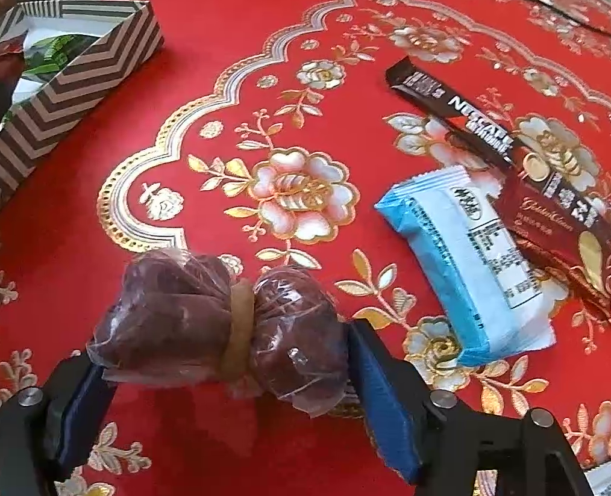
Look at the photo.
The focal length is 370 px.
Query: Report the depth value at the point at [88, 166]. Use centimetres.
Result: 16.9
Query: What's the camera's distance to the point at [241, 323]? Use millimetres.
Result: 97
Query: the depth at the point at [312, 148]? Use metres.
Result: 0.168
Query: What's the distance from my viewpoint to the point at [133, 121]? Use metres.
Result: 0.182
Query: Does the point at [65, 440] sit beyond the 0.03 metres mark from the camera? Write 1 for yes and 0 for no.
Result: 1
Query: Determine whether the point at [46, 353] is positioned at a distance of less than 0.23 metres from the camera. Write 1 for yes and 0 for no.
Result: 1
